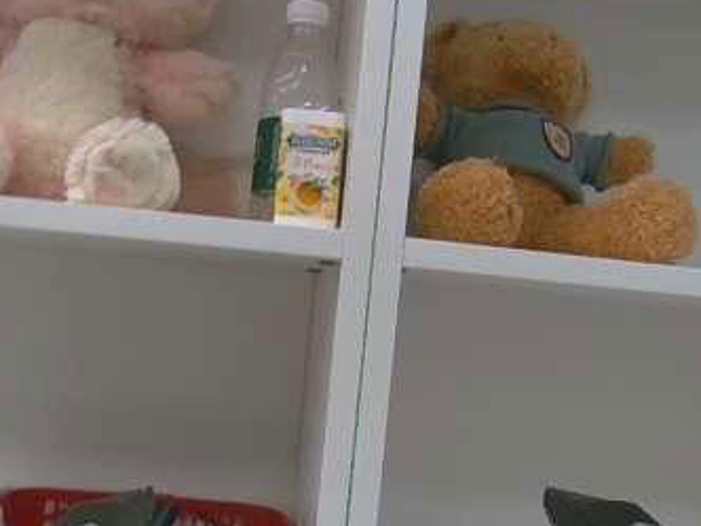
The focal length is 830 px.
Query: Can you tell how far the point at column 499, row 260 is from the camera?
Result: roughly 52.8 cm
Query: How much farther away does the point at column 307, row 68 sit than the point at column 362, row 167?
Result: roughly 10.3 cm
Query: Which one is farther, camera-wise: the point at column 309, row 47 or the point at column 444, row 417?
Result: the point at column 444, row 417
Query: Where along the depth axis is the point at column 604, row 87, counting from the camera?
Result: roughly 79.2 cm
